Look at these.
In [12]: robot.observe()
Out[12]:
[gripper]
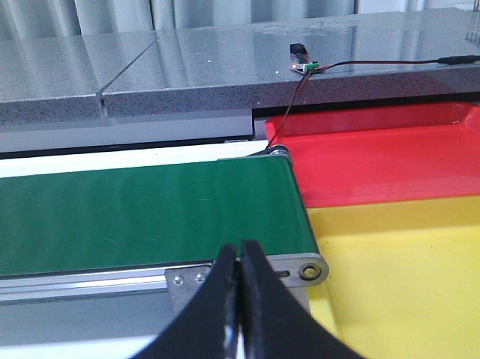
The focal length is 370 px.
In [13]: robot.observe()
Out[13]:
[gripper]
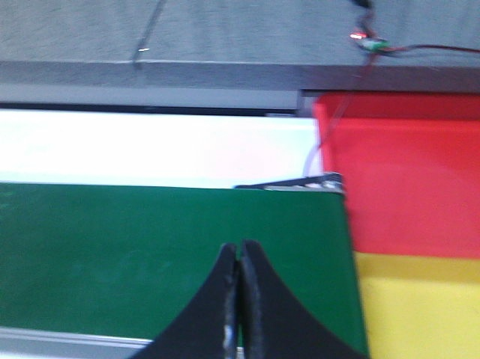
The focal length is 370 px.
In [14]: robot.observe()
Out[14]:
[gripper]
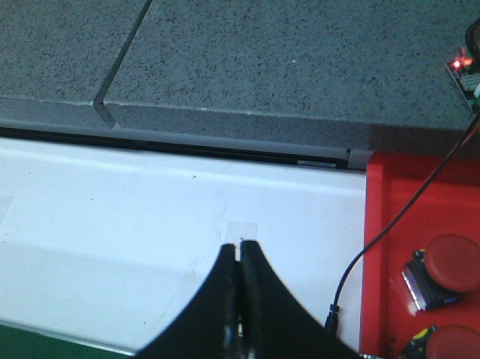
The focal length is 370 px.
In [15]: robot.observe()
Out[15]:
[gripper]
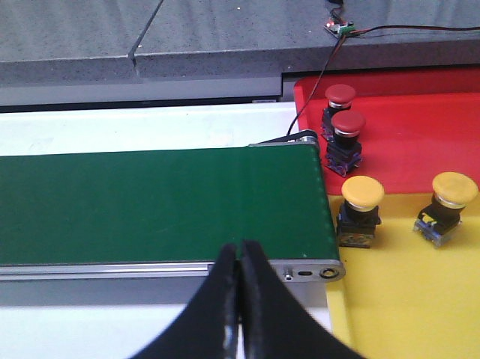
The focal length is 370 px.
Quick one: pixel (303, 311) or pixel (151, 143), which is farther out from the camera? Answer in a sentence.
Pixel (151, 143) is deeper.
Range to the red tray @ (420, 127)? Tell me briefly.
Somewhere near 51.6 centimetres.
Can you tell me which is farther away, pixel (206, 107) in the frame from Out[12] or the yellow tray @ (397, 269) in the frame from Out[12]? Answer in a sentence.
It would be pixel (206, 107) in the frame from Out[12].
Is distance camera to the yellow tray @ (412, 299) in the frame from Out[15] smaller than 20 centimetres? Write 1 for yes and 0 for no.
0
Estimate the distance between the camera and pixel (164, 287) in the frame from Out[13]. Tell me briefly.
Maybe 30.7 centimetres.
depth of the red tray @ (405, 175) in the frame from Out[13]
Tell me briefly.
About 46.6 centimetres from the camera.
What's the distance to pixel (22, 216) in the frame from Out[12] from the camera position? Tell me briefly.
Approximately 32.7 centimetres.
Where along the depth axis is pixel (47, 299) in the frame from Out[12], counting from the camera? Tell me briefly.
About 27.0 centimetres.
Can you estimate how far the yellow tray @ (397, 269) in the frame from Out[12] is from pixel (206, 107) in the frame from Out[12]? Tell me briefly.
Close to 34.7 centimetres.
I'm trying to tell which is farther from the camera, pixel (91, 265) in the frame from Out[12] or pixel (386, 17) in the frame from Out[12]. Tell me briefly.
Pixel (386, 17) in the frame from Out[12], I'd say.
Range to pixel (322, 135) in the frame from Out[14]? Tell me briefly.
About 30.6 centimetres from the camera.
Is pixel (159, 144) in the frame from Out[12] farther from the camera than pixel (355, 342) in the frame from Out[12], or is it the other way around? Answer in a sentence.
Pixel (159, 144) in the frame from Out[12] is the more distant one.
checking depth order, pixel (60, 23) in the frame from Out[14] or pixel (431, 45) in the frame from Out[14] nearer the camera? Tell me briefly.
Pixel (431, 45) in the frame from Out[14], it seems.
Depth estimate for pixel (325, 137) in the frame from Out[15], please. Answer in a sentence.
Its depth is about 50.8 centimetres.
